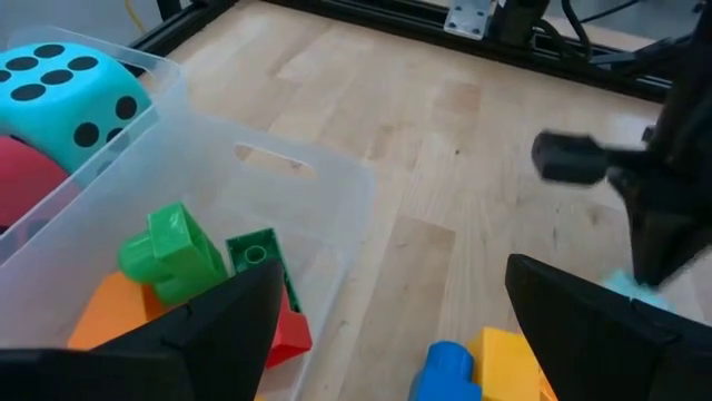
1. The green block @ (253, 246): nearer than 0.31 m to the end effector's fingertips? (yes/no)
yes
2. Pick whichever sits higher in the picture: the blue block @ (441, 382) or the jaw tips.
the jaw tips
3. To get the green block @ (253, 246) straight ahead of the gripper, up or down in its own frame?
down
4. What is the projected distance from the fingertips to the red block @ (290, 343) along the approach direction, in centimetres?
4.5 cm
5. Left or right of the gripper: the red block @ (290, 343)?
left
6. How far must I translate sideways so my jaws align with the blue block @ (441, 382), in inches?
right 1.3 in
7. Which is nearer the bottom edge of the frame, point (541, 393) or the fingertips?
point (541, 393)
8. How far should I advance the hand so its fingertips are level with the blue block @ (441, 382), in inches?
2.0 in
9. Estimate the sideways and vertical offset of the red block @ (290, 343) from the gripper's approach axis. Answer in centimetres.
left 4.4 cm / down 6.8 cm
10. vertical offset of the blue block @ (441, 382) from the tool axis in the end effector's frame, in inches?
down 3.9 in
